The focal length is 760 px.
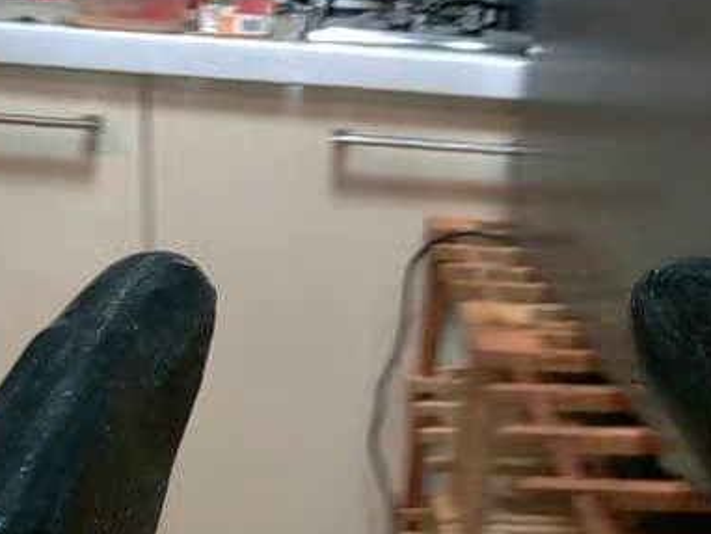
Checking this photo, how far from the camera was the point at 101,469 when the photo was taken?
6.7cm

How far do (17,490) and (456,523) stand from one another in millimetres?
554

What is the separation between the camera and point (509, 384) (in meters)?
0.50

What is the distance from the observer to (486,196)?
2.468 ft

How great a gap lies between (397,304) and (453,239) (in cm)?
10.4

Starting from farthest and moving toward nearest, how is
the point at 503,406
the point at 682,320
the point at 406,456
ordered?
the point at 406,456
the point at 503,406
the point at 682,320

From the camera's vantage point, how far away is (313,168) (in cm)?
74.3

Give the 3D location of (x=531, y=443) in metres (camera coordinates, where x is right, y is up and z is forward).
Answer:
(0.103, -0.103, 0.444)

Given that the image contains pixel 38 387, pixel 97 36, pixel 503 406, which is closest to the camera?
pixel 38 387

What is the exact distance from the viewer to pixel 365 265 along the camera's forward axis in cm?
78.0

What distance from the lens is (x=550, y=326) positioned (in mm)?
535

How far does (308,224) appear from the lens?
0.76 metres

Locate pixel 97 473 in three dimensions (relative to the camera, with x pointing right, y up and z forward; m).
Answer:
(-0.022, -0.018, 0.066)

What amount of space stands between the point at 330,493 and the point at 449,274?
35.7 cm

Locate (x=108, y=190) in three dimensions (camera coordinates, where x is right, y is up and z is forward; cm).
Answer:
(-24.5, 7.6, 75.0)

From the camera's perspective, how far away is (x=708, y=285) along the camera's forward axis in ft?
0.29

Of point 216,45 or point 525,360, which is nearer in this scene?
point 525,360

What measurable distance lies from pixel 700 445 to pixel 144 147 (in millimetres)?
703

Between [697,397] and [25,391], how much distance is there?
73 mm

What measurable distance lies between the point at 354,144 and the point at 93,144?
0.25m

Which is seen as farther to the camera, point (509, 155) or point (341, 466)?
point (341, 466)

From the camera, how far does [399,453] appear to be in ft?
2.84

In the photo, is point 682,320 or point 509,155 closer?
point 682,320
